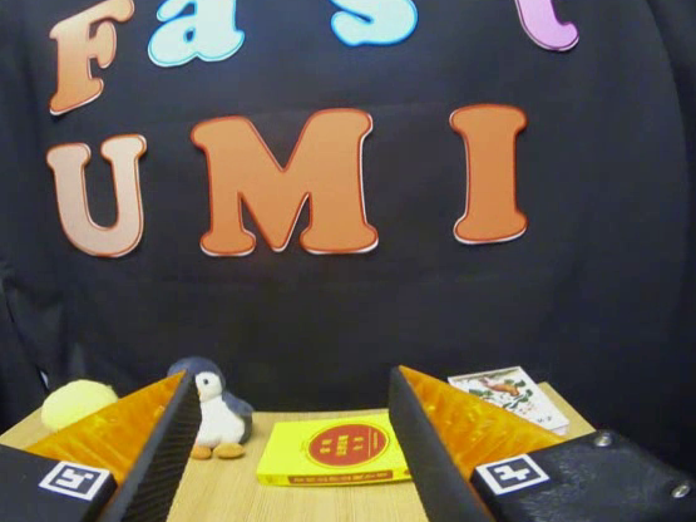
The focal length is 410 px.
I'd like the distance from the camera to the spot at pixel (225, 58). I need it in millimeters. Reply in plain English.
It's 705 millimetres away.
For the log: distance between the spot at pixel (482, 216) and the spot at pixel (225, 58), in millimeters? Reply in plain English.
Roughly 626 millimetres in a straight line.
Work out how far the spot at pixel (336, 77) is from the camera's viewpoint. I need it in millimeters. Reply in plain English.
Roughly 707 millimetres.
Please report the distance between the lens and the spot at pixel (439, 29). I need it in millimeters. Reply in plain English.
The depth is 677 millimetres.
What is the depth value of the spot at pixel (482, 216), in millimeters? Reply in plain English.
Roughly 762 millimetres from the viewpoint.
